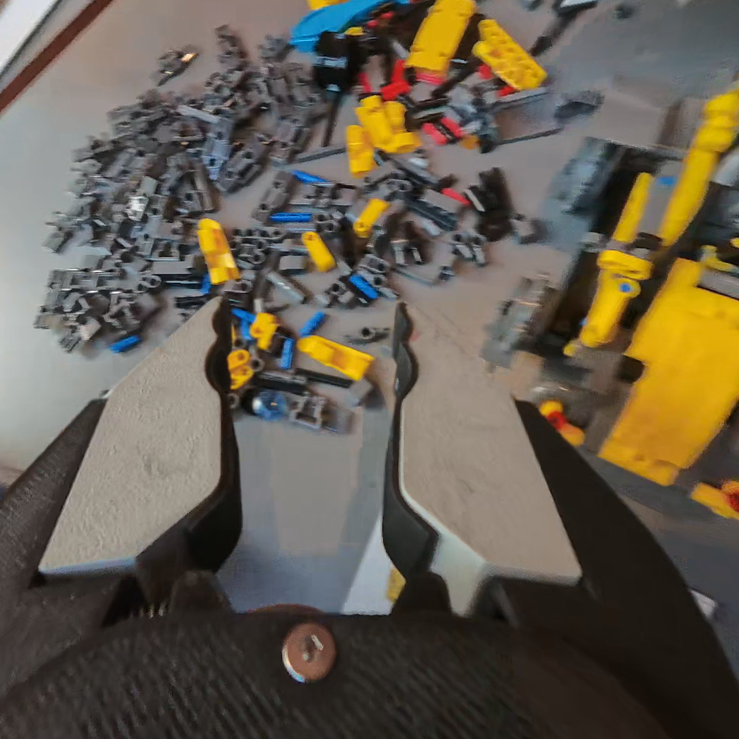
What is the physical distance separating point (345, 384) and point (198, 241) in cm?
11.9

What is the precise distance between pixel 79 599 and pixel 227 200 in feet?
0.802

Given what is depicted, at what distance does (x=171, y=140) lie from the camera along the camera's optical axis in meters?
0.251

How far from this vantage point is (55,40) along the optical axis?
29.3 centimetres

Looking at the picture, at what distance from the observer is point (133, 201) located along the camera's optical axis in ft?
0.789

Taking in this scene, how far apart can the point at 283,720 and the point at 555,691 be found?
0.029 m

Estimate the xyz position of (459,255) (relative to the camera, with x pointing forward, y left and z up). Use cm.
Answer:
(23.7, -4.4, 6.2)

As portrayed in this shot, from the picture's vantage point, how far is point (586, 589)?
6.6 cm

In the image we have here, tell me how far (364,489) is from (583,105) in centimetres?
23.6

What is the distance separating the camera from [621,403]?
0.183 metres

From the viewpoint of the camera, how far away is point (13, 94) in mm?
283

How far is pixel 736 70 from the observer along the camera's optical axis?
0.255 metres

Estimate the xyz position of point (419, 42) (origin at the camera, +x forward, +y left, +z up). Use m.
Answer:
(0.263, -0.028, 0.202)

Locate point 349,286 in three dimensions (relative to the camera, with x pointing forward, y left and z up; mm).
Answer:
(231, 14, 46)

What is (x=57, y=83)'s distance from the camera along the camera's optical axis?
283 millimetres

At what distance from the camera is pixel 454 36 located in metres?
0.262
